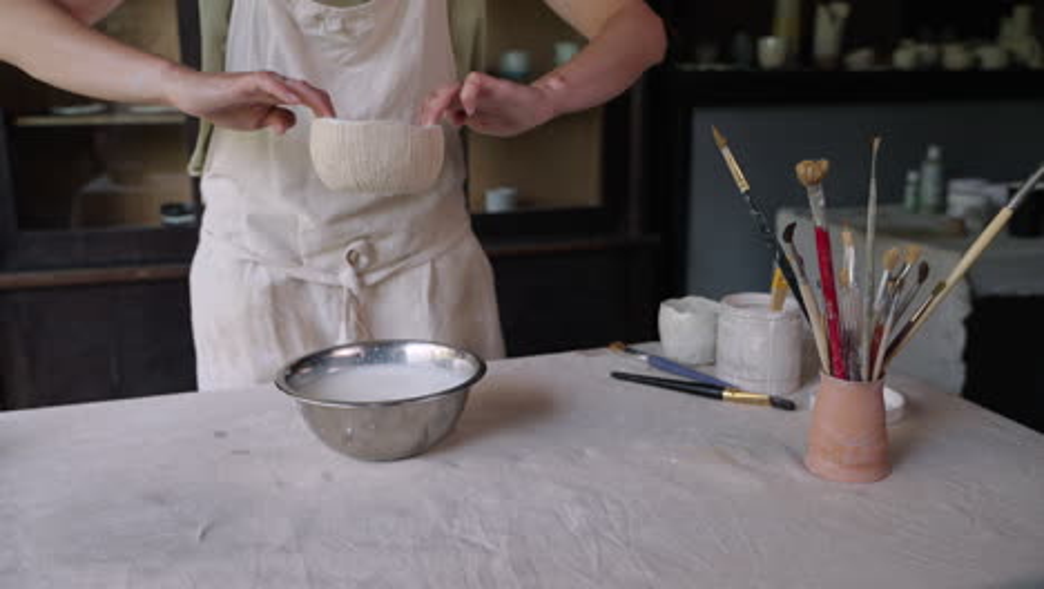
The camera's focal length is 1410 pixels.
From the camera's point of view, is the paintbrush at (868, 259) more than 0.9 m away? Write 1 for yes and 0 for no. 1
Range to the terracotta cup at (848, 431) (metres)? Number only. 1.24
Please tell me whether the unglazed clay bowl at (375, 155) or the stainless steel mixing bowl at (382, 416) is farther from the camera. unglazed clay bowl
